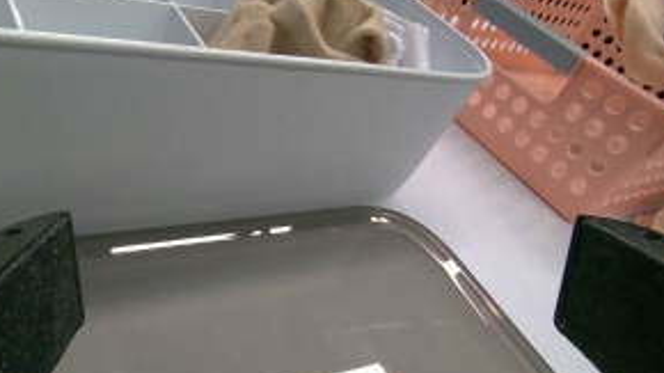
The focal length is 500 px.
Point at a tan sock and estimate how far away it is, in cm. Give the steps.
Pixel: (303, 19)
Edge pixels: (233, 5), (383, 20)
Apparent size = √((383 - 233)² + (20 - 5)²) = 151 px
Actual size ≈ 5.7 cm
Depth = focal length × actual size / apparent size = 500 × 5.7 / 151 = 18.9 cm
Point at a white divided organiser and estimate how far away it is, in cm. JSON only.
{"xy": [67, 122], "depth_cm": 12.7}
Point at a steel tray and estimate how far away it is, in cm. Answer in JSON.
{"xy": [241, 328], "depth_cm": 16.2}
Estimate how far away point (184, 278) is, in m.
0.168
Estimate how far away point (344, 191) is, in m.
0.217
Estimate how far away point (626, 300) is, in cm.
7.7
